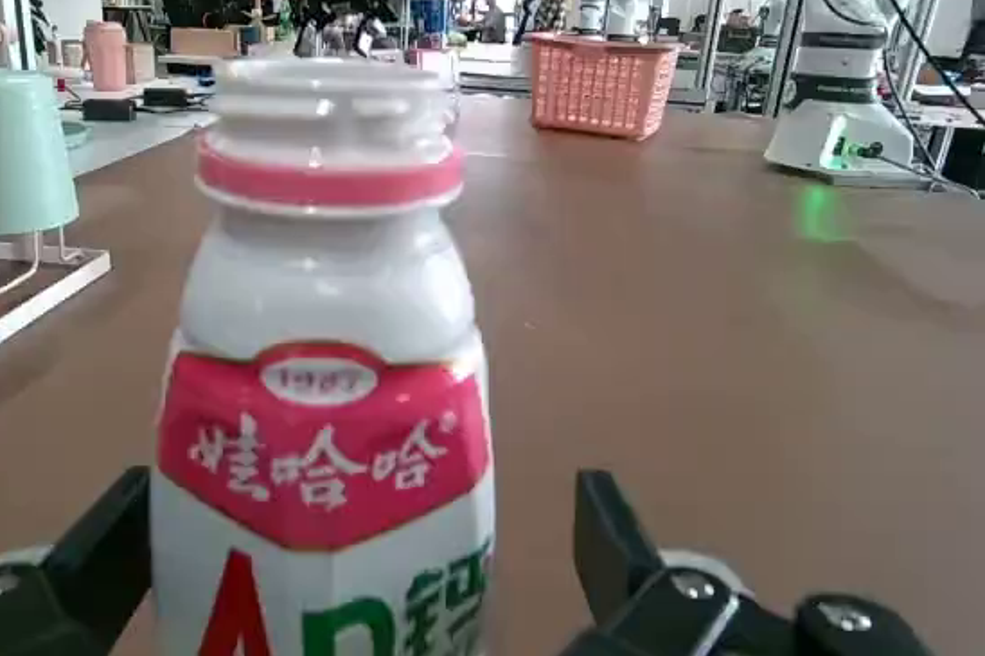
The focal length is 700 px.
Quick one: fingertip distance to the bottle at (x=324, y=480)?
=> 0.067 m
